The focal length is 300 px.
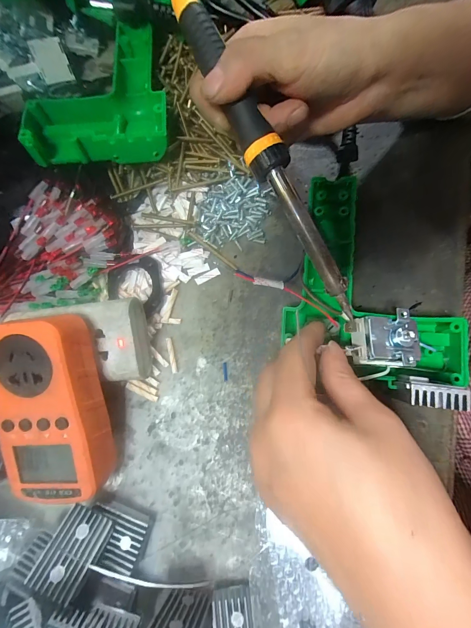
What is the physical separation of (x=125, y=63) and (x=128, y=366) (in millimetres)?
271

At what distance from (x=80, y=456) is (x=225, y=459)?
100 mm

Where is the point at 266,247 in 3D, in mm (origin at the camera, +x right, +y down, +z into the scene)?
(27, -58, 257)

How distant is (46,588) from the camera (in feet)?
0.58

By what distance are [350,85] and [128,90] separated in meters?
0.20

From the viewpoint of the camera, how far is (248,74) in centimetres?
15.6

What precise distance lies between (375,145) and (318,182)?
3.39 inches

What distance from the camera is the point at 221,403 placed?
232 millimetres

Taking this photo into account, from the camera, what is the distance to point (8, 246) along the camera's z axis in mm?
256

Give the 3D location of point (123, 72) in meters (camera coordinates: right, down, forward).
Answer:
(-0.101, -0.217, 0.265)

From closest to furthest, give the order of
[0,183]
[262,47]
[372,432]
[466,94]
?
[372,432] < [262,47] < [466,94] < [0,183]

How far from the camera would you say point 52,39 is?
0.985ft

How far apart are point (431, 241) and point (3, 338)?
0.32m

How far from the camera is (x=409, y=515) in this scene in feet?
0.33

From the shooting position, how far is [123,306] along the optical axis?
216 mm

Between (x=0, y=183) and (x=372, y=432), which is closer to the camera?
(x=372, y=432)

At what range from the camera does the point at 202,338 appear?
0.25 meters

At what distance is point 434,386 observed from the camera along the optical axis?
0.550 ft

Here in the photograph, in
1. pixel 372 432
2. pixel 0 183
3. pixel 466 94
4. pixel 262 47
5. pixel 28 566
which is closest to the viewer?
pixel 372 432

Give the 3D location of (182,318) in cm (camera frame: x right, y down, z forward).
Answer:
(-4.5, 0.4, 25.3)

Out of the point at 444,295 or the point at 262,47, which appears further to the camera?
the point at 444,295

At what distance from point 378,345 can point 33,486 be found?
0.832 ft
